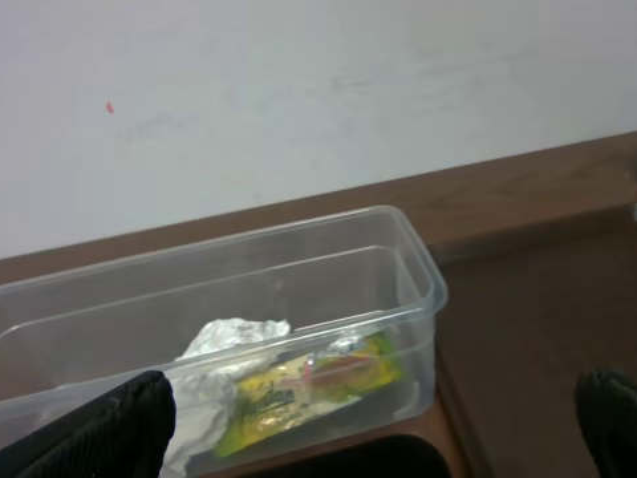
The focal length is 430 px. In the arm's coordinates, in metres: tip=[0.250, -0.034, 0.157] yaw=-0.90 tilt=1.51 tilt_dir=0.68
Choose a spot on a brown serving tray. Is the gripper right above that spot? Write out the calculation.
Brown serving tray: at (629, 290)
Spot straight below the gripper: below the picture
Offset right in the picture ≈ 0.200 m
Offset up in the picture ≈ 0.225 m
Picture right, in the arm's axes = (cos(yaw), sin(yaw)) = (cos(-0.90), sin(-0.90)) = (0.622, -0.783)
Picture up, in the arm's axes = (-sin(yaw), cos(yaw)) = (0.783, 0.622)
Move = offset right × picture right + offset up × picture up = 0.200 × (0.622, -0.783) + 0.225 × (0.783, 0.622) = (0.301, -0.017) m
Target = tip + move = (0.250, -0.034) + (0.301, -0.017) = (0.551, -0.051) m
Distance to move = √(0.301² + (-0.017)²) = 0.301 m
Lined up (within 0.02 m)? 0.301 ≥ 0.02, so no
